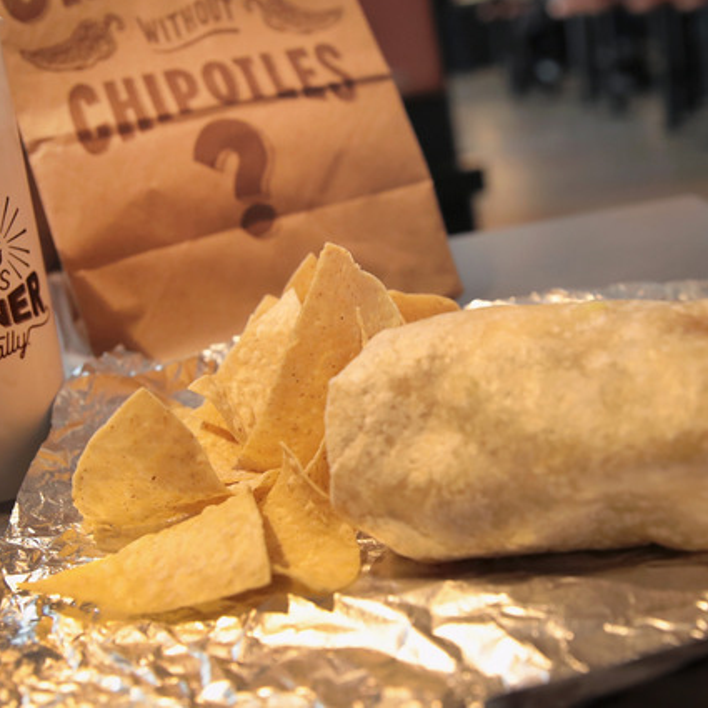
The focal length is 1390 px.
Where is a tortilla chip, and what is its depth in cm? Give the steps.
Location: (174, 563)
Edges: (24, 587), (264, 540)
Apparent size = sqrt((264 - 24)^2 + (587 - 540)^2) = 245 px
Physical size: about 7.3 cm
Depth = focal length * physical size / apparent size = 1390 * 7.3 / 245 = 41.4 cm
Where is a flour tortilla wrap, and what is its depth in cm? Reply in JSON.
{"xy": [647, 430], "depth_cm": 37.5}
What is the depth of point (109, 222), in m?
0.626
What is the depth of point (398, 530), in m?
0.407
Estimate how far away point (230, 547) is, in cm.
41.2
